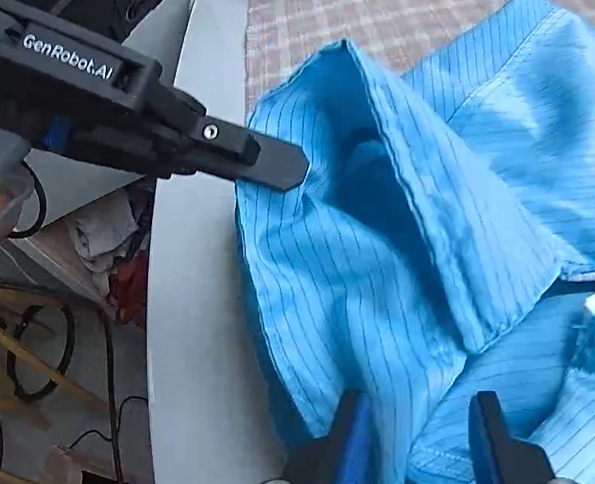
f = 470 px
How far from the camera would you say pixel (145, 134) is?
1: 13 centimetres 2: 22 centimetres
1: 13 centimetres
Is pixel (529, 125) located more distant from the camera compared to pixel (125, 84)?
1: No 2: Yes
2: Yes
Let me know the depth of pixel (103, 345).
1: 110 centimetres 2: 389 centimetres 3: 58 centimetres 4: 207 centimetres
1: 110 centimetres
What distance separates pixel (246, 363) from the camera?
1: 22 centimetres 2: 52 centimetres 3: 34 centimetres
1: 22 centimetres
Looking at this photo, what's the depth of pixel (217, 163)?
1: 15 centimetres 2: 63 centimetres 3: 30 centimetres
1: 15 centimetres
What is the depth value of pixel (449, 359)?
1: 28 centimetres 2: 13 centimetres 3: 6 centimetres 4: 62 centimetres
2: 13 centimetres
